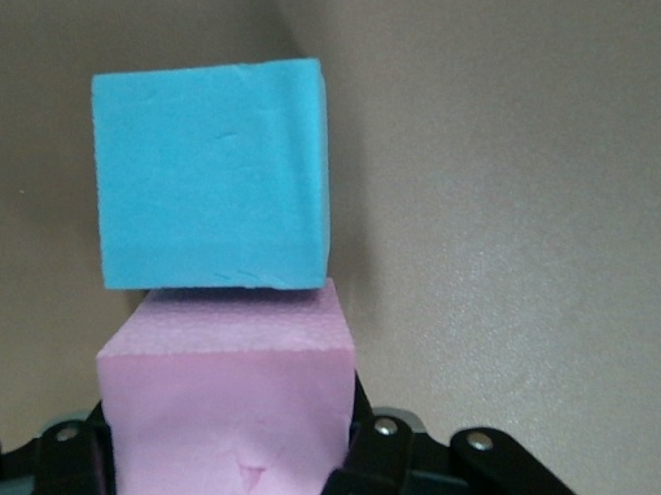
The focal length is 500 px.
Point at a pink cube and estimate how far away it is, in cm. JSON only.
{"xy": [224, 401], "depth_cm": 11.0}
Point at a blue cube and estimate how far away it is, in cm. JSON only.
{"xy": [209, 172], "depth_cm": 12.9}
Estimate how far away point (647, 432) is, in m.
0.177
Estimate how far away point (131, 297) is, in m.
0.198
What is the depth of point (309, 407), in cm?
11.1
